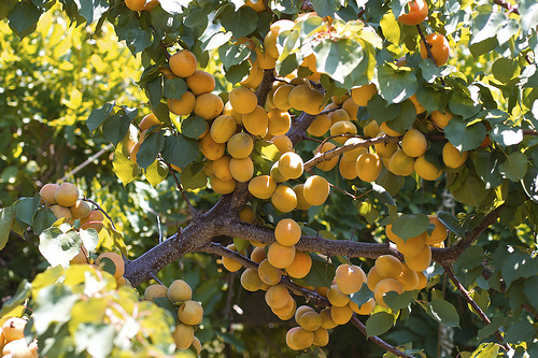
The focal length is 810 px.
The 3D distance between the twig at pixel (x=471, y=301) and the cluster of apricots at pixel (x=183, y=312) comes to 0.49 metres.
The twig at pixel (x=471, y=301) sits 1.35 metres from the camera.
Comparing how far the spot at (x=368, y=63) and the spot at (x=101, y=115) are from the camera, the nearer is the spot at (x=368, y=63).
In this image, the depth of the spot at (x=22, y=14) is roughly 1.40 metres.
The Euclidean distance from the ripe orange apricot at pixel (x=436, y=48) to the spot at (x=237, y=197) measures 0.41 metres.
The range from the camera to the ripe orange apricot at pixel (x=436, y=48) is 1.19 metres.
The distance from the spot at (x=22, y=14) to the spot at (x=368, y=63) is 0.67 metres.
